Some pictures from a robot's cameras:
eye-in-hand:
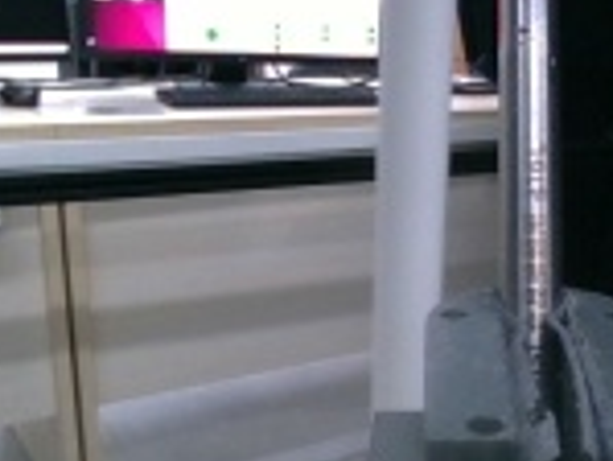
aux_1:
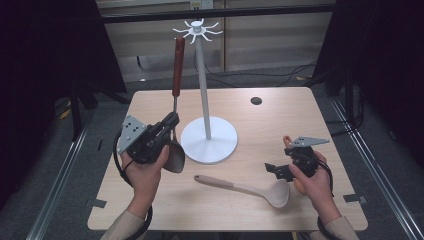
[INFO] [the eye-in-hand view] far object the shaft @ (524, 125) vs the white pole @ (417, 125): The white pole.
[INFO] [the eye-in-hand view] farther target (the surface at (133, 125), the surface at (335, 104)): The surface at (335, 104).
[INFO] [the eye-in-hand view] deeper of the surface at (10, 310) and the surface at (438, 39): The surface at (10, 310).
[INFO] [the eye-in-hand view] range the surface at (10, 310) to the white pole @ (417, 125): 1.34 m.
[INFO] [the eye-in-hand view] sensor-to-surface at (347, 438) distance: 1.94 m.
